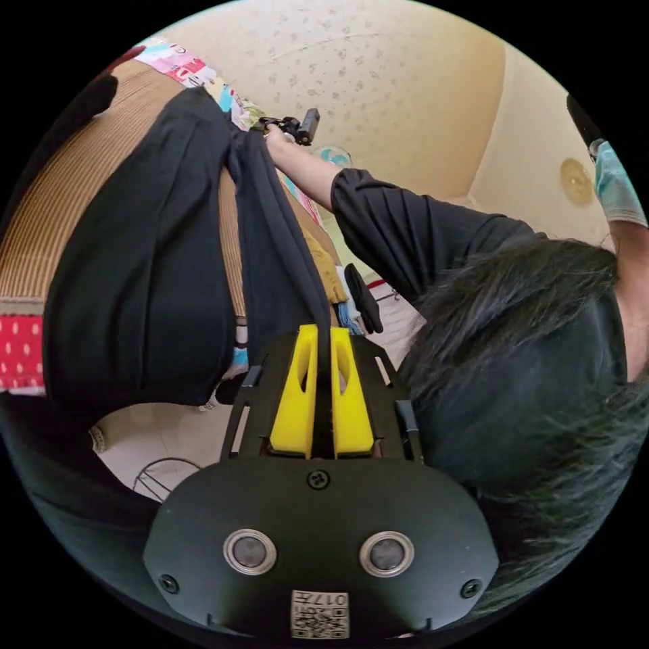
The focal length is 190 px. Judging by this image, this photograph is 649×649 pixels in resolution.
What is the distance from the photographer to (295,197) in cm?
89.4

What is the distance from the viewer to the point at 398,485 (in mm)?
43

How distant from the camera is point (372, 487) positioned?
0.043 m

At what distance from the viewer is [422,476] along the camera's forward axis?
0.147 feet

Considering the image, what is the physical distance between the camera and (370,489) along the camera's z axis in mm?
43
